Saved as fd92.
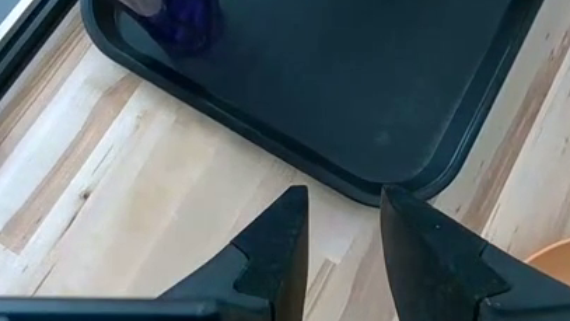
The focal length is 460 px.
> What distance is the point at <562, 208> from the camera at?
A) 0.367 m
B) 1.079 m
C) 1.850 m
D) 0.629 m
A
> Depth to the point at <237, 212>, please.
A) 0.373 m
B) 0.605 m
A
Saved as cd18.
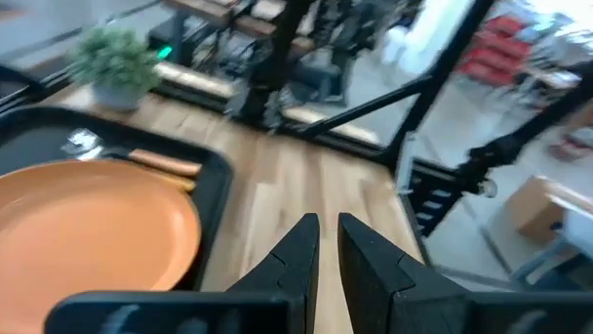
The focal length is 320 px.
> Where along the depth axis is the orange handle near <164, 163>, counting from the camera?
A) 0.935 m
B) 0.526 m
B
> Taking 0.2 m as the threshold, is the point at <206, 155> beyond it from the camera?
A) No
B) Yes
B
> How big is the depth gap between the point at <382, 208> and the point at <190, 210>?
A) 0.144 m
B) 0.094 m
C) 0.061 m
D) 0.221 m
D
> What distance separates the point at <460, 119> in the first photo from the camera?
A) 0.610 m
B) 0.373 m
B
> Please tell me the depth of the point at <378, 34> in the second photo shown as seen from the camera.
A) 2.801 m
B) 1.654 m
B
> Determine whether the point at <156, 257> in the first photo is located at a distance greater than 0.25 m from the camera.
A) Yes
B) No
A
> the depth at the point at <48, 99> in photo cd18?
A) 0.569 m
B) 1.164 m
A
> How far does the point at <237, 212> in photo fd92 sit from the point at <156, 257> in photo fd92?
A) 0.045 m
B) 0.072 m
B
